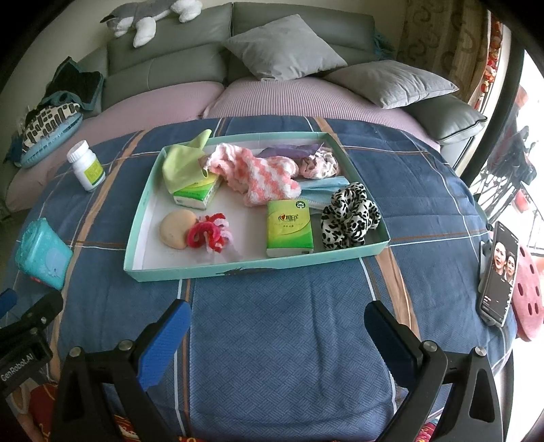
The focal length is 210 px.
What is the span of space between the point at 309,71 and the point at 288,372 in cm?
91.0

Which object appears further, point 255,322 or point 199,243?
point 199,243

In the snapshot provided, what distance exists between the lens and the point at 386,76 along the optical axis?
0.449 meters

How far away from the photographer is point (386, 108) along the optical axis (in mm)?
464

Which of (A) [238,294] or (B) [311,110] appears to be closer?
(A) [238,294]

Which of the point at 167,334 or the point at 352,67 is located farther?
the point at 352,67

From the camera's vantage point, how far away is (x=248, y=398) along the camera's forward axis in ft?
0.449

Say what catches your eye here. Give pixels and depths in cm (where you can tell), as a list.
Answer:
- leopard-print scrunchie (350, 219): 19.4 cm
- phone (498, 272)
- teal tray (244, 268): 19.3 cm
- blue face mask (320, 192): 25.5 cm
- green tissue pack (289, 227): 20.9 cm
- blue plaid cloth (289, 340): 16.9 cm

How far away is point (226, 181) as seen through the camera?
276 millimetres

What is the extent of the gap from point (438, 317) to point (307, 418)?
0.175 m

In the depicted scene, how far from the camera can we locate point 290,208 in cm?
22.2

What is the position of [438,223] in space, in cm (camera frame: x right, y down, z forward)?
(24.3, -2.5, 24.2)

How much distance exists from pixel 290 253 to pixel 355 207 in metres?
0.081

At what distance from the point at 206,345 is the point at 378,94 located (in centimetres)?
70.7

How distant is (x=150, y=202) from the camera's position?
0.796 feet

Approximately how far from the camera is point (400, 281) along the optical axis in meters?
0.200

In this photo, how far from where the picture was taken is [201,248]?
0.722 ft

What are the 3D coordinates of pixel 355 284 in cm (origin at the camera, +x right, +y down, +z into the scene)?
(8.2, 4.5, 20.1)
